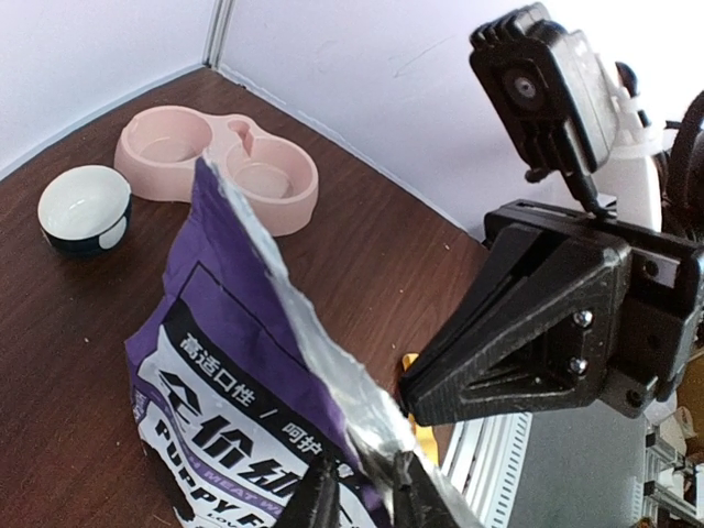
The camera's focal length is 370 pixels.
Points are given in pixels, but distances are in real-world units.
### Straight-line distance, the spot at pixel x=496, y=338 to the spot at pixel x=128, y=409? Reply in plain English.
Best guess: 34.9 centimeters.

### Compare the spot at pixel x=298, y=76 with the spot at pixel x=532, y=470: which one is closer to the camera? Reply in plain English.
It's the spot at pixel x=532, y=470.

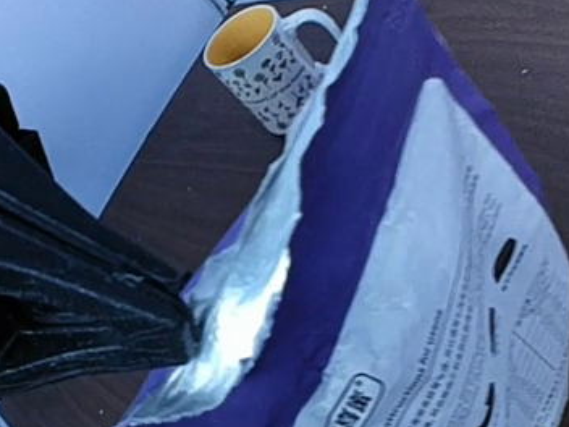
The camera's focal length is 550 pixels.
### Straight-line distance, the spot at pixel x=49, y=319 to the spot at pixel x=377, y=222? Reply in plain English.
Best guess: 8.2 centimeters.

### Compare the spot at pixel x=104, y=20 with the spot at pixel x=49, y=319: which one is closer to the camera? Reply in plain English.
It's the spot at pixel x=49, y=319.

